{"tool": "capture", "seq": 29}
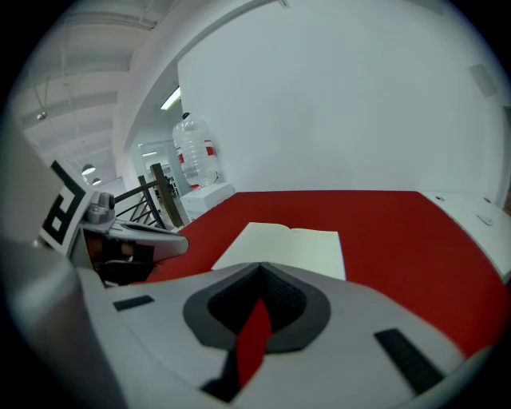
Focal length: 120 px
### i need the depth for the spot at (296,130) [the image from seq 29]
56.0 cm

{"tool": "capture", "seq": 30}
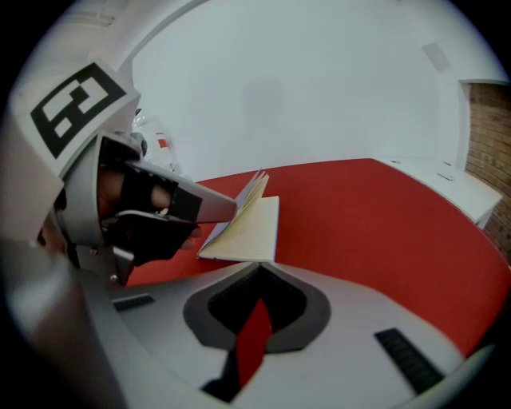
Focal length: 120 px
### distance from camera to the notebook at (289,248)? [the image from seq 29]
29.9 cm

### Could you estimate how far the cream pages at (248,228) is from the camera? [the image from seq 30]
25.5 cm

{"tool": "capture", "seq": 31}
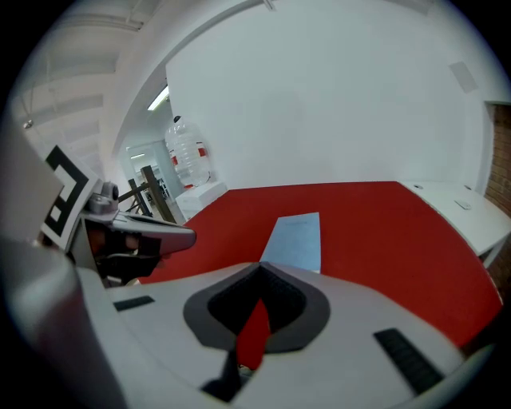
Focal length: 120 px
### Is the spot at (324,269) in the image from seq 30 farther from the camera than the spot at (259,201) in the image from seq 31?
no

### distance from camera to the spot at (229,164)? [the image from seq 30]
73.0 cm

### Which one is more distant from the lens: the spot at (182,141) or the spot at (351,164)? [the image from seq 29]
the spot at (182,141)

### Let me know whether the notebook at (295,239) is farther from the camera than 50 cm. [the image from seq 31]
no

